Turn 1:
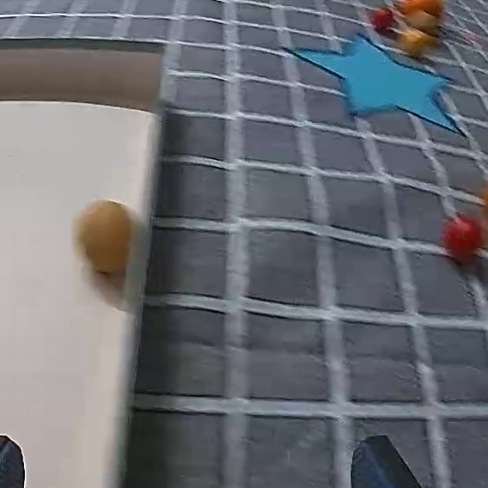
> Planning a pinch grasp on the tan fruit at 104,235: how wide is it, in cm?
Somewhere near 2.1 centimeters.
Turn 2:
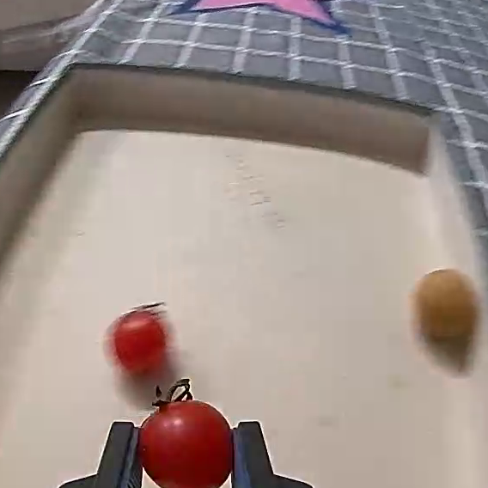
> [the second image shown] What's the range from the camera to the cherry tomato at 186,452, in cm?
It's roughly 10.9 centimeters from the lens.
